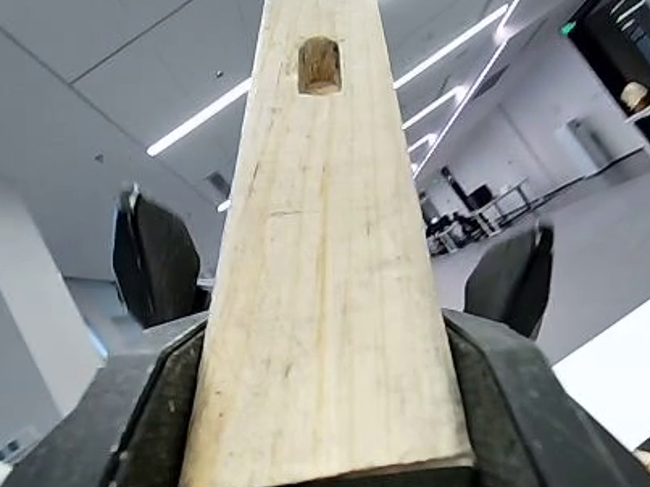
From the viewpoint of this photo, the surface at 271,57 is 14 centimetres away.
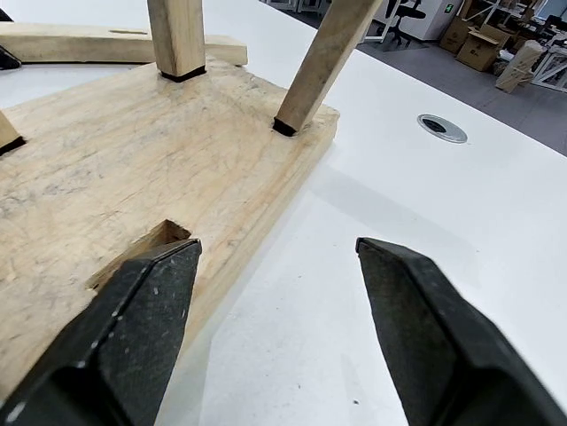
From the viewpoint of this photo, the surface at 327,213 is 18 centimetres away.
